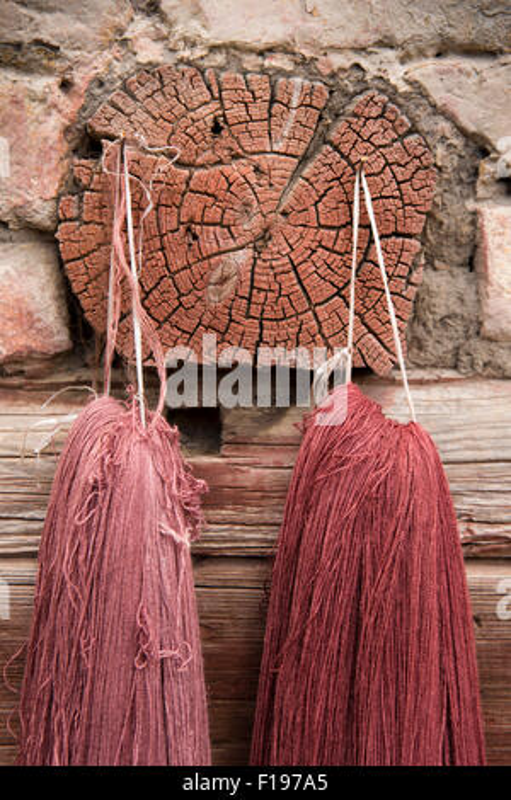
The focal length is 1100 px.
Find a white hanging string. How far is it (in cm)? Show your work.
Position in the image: (133, 305)
Opposite edges: (123, 142), (143, 424)
Size in pixels = √((143 − 123)² + (424 − 142)²) = 283 px
Actual size ≈ 19.7 cm
Distance from the camera = focal length × actual size ÷ size in pixels = 1100 × 19.7 ÷ 283 = 76.6 cm
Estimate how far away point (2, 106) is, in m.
0.785
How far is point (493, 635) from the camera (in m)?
0.822
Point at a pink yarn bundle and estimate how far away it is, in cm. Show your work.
Position in the image: (120, 577)
Opposite edges: (109, 761), (125, 143)
Size in pixels = √((125 − 109)² + (761 − 143)²) = 618 px
Actual size ≈ 40.6 cm
Distance from the camera = focal length × actual size ÷ size in pixels = 1100 × 40.6 ÷ 618 = 72.3 cm
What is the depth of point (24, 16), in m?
0.785
